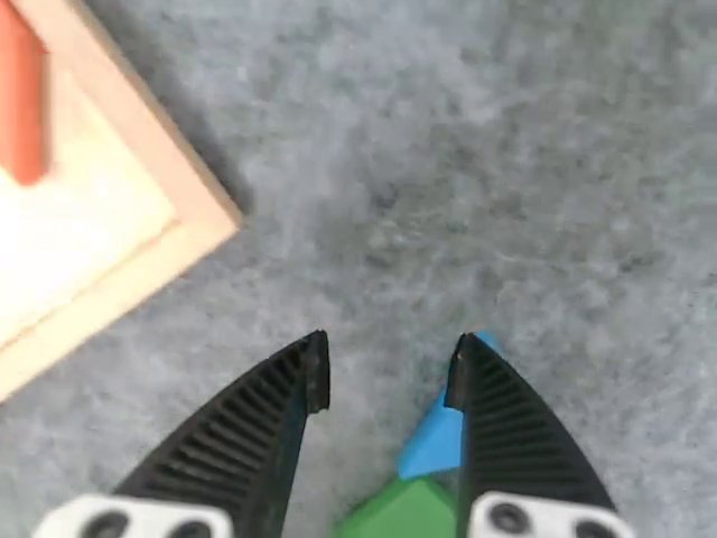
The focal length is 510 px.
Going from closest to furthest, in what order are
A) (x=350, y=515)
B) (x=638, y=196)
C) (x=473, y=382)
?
(x=473, y=382) < (x=638, y=196) < (x=350, y=515)

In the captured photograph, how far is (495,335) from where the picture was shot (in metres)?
0.141

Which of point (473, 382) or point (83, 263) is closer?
point (473, 382)

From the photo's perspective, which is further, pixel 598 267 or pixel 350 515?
pixel 350 515

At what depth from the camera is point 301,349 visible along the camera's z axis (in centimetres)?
11.9

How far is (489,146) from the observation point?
0.125 metres

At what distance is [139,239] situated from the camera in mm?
130

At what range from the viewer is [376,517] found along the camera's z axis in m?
0.148

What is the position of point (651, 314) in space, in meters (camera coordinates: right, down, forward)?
(0.081, 0.014, 0.139)

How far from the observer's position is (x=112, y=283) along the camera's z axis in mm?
130

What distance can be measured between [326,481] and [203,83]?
0.387 ft

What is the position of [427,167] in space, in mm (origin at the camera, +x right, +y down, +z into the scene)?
(18, -24, 126)

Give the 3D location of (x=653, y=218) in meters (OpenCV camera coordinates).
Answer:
(0.077, -0.012, 0.131)

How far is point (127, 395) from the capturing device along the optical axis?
146 millimetres

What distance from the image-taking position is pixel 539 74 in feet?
0.393

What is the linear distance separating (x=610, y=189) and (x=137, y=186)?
0.388 ft

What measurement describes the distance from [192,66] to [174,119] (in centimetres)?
1.3

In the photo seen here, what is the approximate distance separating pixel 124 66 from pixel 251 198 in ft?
0.134

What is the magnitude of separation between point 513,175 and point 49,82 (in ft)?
0.369

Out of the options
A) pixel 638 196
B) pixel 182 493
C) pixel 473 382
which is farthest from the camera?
pixel 638 196

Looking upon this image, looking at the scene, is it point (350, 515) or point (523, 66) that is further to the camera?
point (350, 515)

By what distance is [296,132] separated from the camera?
124 mm

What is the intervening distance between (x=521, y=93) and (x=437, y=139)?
0.022 m
